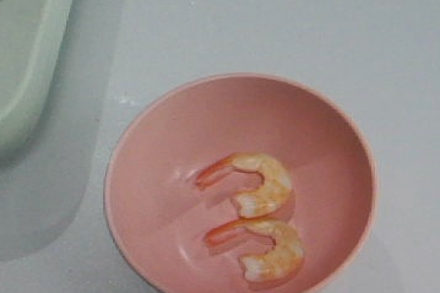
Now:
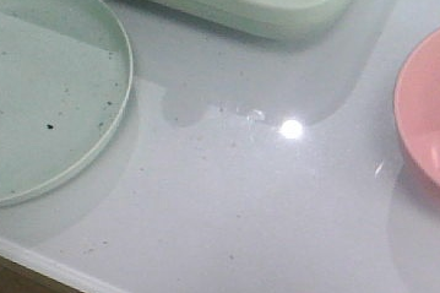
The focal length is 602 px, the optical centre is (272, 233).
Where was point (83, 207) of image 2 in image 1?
out of view
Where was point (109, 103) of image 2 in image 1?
out of view
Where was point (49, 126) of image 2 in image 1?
out of view
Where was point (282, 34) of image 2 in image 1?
out of view
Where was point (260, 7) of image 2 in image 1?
out of view
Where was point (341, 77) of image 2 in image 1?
[67, 182]
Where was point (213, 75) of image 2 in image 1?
out of view
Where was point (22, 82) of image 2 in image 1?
out of view
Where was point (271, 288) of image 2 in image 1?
out of view
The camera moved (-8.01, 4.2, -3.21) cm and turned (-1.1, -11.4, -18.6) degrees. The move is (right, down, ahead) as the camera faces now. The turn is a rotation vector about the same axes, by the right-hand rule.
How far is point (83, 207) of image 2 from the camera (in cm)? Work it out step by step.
In image 1: out of view, so can't triangulate
Depth by eye ≈ 37.9 cm
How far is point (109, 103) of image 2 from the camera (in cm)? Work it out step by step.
In image 1: out of view, so can't triangulate
Depth by eye ≈ 40.3 cm
